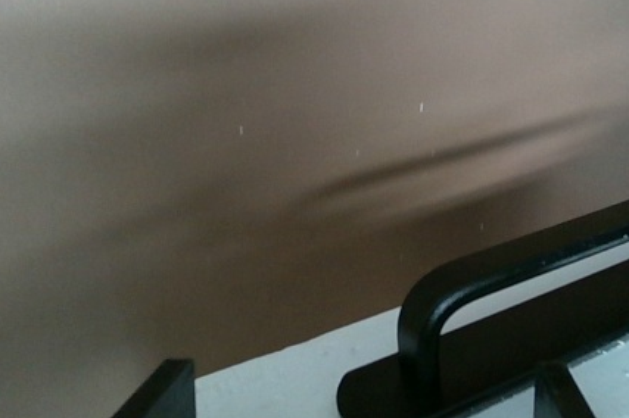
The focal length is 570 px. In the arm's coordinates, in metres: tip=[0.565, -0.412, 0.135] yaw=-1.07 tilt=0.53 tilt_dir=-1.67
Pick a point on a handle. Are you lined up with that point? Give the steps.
Handle: pixel (466, 280)
Spot straight below the gripper: (255, 191)
Error right in the image: about 0.031 m
Error up in the image: about 0.024 m, after correcting for the viewing angle (in raw pixels, the point is below the landing spot)
Image right, in the arm's axes = (cos(yaw), sin(yaw)) = (cos(-1.07), sin(-1.07)) = (0.480, -0.877)
Image up, in the arm's axes = (-sin(yaw), cos(yaw)) = (0.877, 0.480)
Move = error right * image right + error up * image up = 0.031 * (0.480, -0.877) + 0.024 * (0.877, 0.480) = (0.036, -0.016) m
Target = tip + move = (0.565, -0.412) + (0.036, -0.016) = (0.601, -0.428) m
Distance to move = sqrt(0.036^2 + (-0.016)^2) = 0.039 m
Lined up (within 0.02 m)? 0.039 >= 0.02, so no
